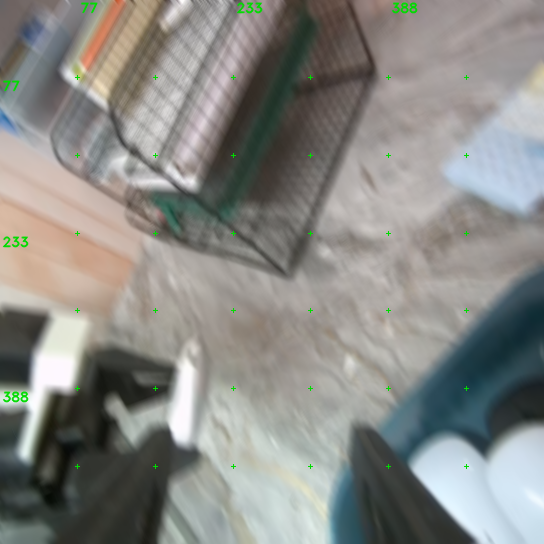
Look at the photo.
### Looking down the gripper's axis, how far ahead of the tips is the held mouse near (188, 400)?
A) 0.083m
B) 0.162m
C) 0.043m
A

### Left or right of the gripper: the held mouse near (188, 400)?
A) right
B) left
B

